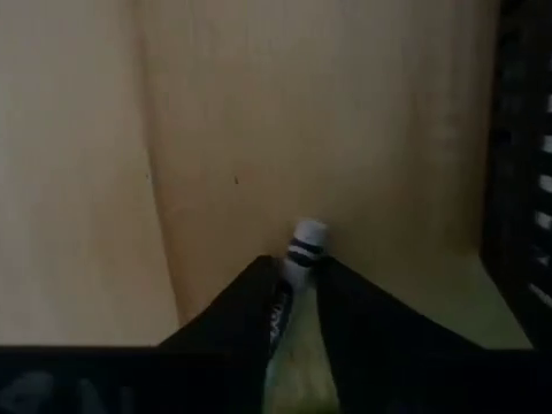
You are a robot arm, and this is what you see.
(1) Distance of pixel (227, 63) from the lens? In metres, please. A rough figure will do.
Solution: 0.09 metres.
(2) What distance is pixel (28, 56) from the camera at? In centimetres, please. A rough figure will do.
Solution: 9 centimetres.
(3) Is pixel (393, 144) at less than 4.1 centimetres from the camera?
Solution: No.
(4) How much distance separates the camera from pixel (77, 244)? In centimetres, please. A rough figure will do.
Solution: 10 centimetres.
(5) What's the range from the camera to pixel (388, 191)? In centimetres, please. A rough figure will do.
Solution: 10 centimetres.
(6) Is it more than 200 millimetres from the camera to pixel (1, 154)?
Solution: No.
